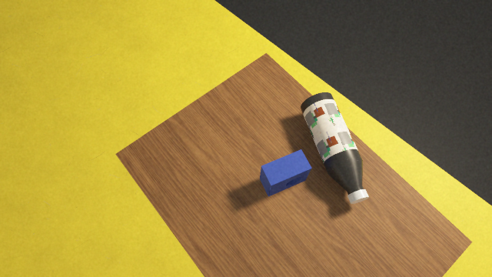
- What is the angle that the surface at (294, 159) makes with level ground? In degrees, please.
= 0
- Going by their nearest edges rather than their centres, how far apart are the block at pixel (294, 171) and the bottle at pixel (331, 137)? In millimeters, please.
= 33
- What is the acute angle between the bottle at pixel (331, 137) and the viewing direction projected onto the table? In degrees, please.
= 17
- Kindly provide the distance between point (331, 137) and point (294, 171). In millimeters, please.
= 90
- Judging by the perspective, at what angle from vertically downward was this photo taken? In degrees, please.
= 26
